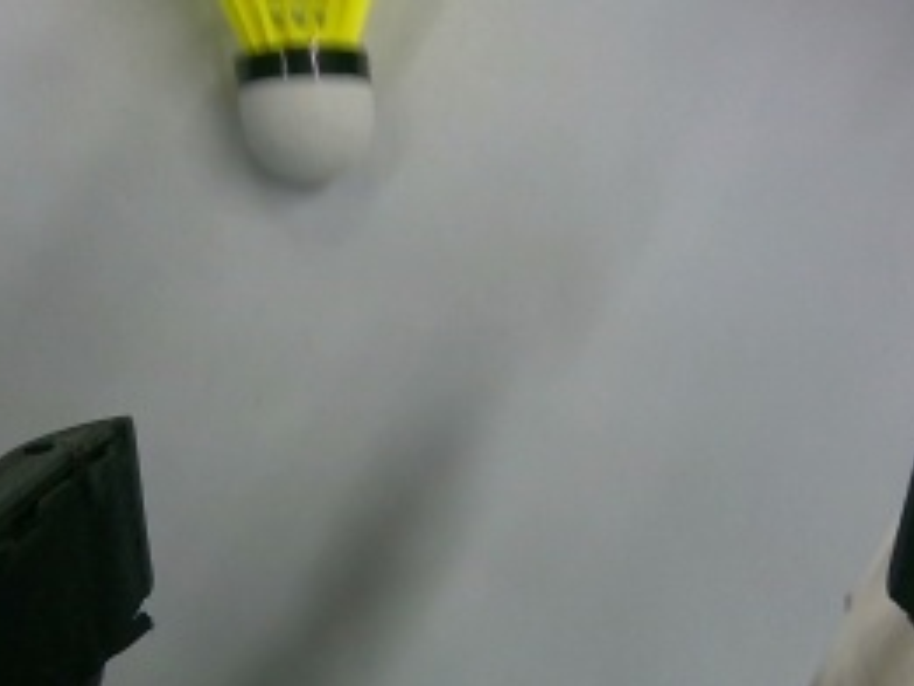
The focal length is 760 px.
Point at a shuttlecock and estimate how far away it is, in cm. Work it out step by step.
Position in the image: (306, 99)
Edges: (239, 93), (369, 88)
Span in the image = sqrt((369 - 239)^2 + (93 - 88)^2) = 130 px
True span: about 2.4 cm
Depth = focal length * true span / span in the image = 760 * 2.4 / 130 = 14.0 cm
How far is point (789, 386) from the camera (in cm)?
19.2
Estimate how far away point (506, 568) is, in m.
0.176
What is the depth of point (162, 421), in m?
0.159
